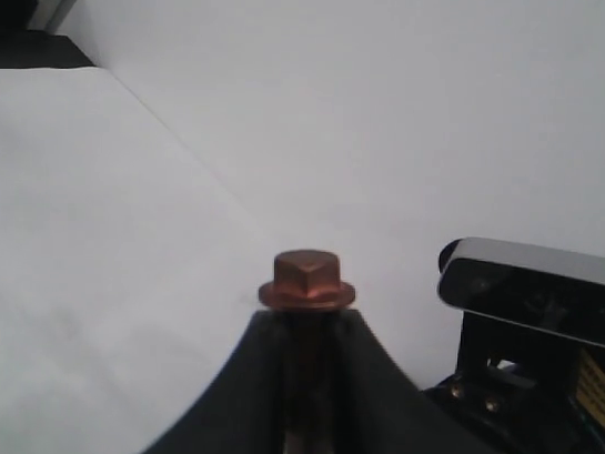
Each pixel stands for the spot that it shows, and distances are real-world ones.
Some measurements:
distance from the spot at (82, 215) to the spot at (495, 48) is roughly 17.8 inches
From the camera's viewpoint, the farther of the spot at (460, 235) and the spot at (504, 426) is the spot at (460, 235).
The spot at (82, 215) has a depth from the camera of 20.8 inches.
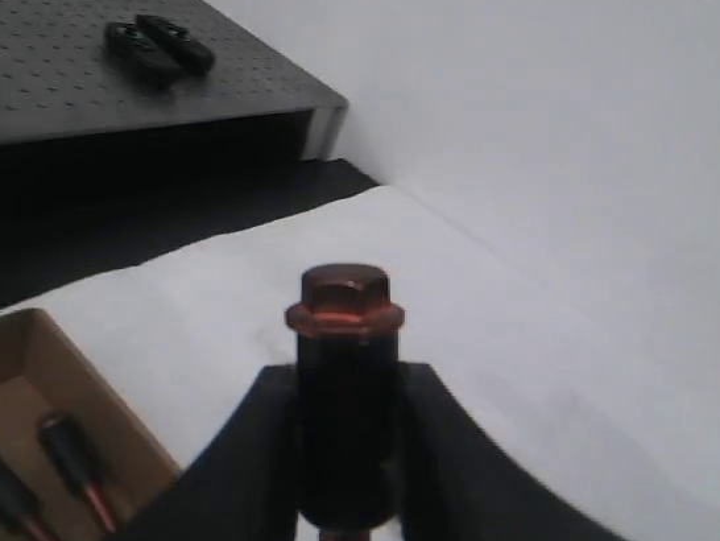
distance from the spot at (153, 523) to the spot at (358, 170) is roughly 20.8 inches
From the camera's viewpoint, the farther of the spot at (86, 380) and the spot at (438, 285) is the spot at (438, 285).
The spot at (653, 221) has a depth from the camera of 20.7 inches.
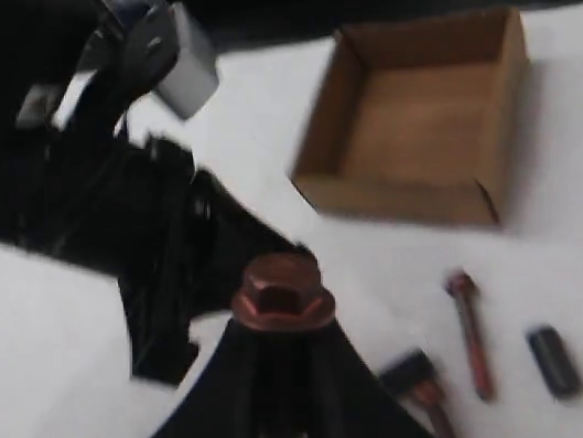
distance from the spot at (100, 290) to the spot at (224, 253) is roughly 11.4 inches
From the camera's viewpoint, the farther of the spot at (565, 360) and the spot at (100, 290) is the spot at (100, 290).
The spot at (417, 416) has a depth from the camera of 13.0 inches.
